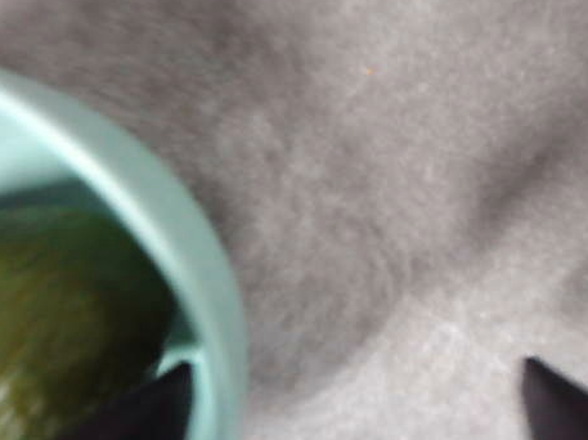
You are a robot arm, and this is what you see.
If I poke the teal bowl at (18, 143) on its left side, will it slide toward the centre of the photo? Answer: yes
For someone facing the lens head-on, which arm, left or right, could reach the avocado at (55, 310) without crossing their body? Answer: right
